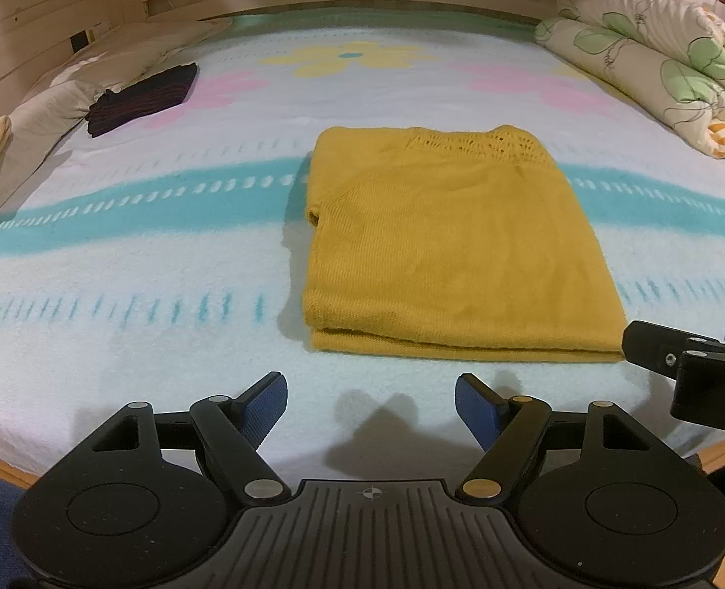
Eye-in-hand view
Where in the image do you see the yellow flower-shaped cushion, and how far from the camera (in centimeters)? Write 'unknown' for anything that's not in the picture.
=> unknown
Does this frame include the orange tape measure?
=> no
is there a dark folded garment here
=> yes
